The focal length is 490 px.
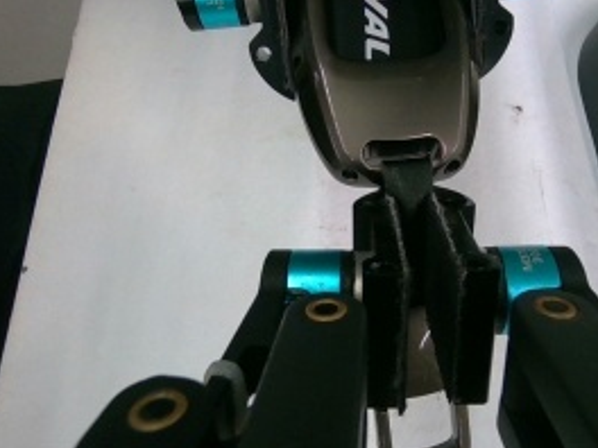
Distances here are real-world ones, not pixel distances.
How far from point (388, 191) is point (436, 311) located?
0.025 m

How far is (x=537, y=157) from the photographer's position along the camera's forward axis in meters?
0.266

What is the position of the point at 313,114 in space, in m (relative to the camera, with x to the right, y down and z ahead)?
(0.003, -0.020, 0.090)

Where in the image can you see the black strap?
(411, 197)

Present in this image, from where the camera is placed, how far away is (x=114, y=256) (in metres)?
0.248

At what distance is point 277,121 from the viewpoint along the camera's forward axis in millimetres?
275

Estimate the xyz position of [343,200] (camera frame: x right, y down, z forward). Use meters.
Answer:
(0.024, -0.013, 0.257)

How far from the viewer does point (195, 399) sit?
6.0 centimetres

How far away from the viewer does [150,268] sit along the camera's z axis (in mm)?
245

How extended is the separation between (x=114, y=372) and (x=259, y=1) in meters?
0.180

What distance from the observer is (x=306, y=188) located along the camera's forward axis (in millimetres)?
260

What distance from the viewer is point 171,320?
0.236 meters

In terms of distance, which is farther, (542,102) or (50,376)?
(542,102)

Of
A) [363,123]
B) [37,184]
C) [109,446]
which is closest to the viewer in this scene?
[109,446]

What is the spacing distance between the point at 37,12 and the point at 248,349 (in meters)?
1.333

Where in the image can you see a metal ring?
[424, 444]

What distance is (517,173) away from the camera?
0.263 m

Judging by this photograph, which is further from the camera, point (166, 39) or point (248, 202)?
point (166, 39)

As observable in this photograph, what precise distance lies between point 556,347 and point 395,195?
43mm
